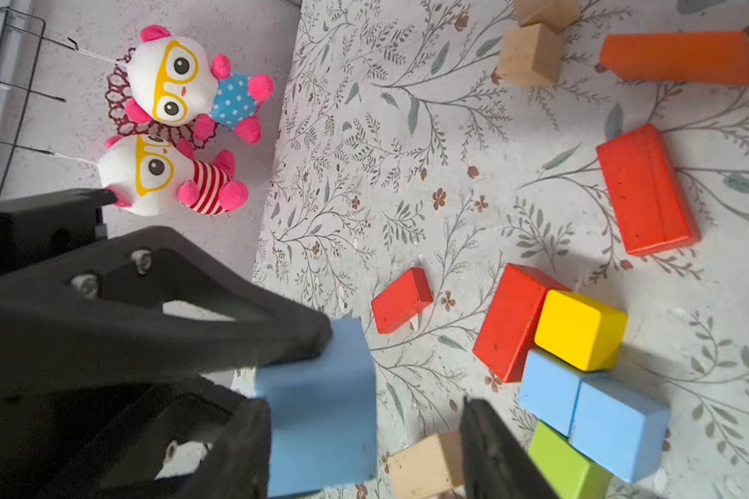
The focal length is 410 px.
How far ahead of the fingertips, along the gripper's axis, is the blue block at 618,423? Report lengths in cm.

6.3 cm

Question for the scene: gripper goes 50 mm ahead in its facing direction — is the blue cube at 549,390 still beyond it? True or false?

True

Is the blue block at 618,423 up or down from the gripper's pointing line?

Down

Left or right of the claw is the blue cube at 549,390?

Right

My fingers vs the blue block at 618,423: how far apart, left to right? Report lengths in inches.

4.5 in to the right

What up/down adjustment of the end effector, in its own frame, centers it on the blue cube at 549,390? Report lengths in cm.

9.8 cm down

